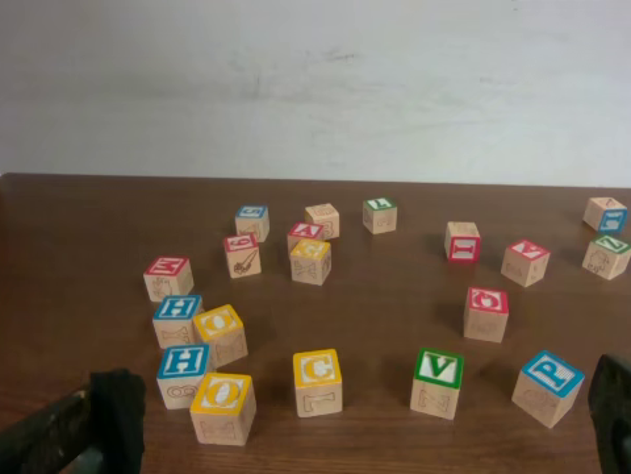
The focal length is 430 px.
the surface at (220, 411)/the surface at (629, 450) farther from lens: The surface at (220, 411).
the surface at (351, 216)/the surface at (308, 418) farther from lens: The surface at (351, 216).
depth at the surface at (8, 24): 23 inches.
the surface at (564, 216) to the surface at (220, 411) dist: 19 inches.
the surface at (441, 217) range from camera: 21 inches.
